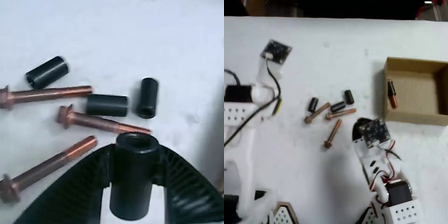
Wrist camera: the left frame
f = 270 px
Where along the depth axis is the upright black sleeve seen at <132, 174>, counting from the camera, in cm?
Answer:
12.2 cm
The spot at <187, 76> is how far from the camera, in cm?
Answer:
26.4 cm
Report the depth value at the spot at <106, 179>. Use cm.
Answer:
12.1 cm
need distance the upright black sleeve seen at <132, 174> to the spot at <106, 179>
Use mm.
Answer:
12 mm
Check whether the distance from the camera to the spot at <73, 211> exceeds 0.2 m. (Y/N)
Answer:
N
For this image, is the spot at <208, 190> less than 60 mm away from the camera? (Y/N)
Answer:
N
